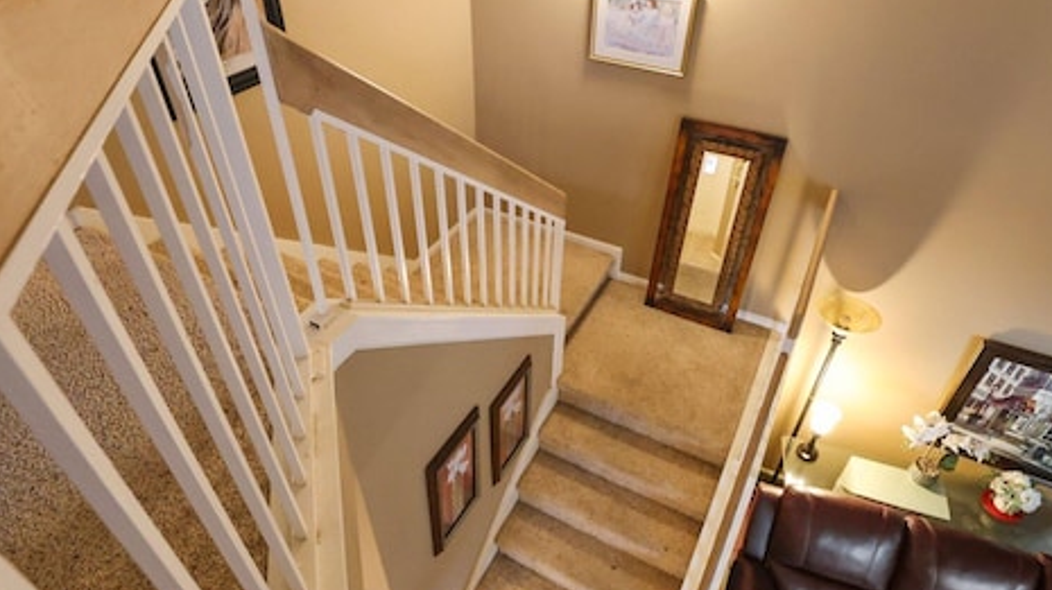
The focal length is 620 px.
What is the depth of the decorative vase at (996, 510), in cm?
346.4
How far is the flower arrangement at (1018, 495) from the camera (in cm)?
333.6
